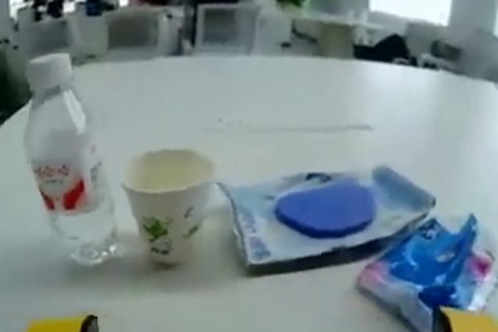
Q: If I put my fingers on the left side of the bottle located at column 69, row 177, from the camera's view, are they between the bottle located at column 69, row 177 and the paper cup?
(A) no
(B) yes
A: A
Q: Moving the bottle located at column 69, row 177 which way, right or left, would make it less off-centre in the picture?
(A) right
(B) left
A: A
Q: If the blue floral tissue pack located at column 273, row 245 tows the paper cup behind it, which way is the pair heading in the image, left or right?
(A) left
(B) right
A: B
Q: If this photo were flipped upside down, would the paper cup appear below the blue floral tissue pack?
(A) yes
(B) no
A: A
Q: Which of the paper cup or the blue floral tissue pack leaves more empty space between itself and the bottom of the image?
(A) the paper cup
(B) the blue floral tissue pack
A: A
